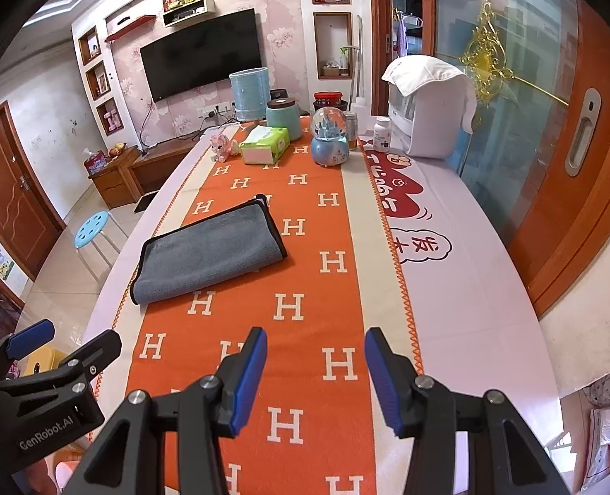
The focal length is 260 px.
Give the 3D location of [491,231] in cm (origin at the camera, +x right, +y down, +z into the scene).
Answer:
(40.5, -4.4, 44.6)

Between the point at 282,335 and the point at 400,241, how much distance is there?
26.9 centimetres

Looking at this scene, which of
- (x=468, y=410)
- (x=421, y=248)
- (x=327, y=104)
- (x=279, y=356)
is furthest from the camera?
(x=327, y=104)

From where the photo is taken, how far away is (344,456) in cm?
21.8

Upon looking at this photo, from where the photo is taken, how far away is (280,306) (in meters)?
0.374

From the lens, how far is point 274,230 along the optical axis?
452mm

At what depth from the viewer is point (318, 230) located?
48.0 centimetres

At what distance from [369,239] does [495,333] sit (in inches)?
10.91

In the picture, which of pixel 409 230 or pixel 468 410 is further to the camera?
pixel 409 230

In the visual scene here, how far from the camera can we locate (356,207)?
51.9 cm

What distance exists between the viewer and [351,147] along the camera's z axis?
697 millimetres

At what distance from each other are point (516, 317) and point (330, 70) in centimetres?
215.2

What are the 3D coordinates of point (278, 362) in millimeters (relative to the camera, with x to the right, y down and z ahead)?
(-37, 153, 314)

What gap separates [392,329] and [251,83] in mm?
831

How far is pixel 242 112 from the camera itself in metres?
0.788

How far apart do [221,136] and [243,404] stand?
2.546 ft

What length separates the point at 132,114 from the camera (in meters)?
1.910

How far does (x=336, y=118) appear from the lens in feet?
1.838

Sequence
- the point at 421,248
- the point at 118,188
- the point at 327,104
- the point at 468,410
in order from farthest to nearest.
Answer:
the point at 118,188, the point at 327,104, the point at 421,248, the point at 468,410

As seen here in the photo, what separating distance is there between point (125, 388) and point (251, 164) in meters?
0.632

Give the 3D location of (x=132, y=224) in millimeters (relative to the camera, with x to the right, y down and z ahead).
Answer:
(-1559, -239, 1900)

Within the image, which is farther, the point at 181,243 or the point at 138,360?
the point at 181,243

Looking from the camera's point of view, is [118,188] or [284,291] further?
[118,188]
